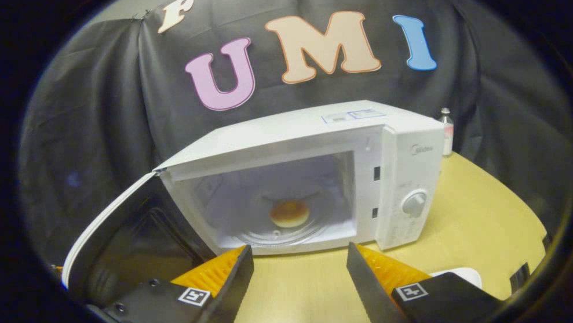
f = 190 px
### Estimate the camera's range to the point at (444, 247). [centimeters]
Maybe 21.0 centimeters.

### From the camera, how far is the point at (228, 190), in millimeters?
Depth: 445 millimeters.

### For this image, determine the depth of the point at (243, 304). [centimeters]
It's roughly 22.2 centimeters from the lens.

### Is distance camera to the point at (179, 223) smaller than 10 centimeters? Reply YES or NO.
NO

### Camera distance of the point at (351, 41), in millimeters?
I'd say 485 millimeters.

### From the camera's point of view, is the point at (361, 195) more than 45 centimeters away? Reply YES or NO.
NO

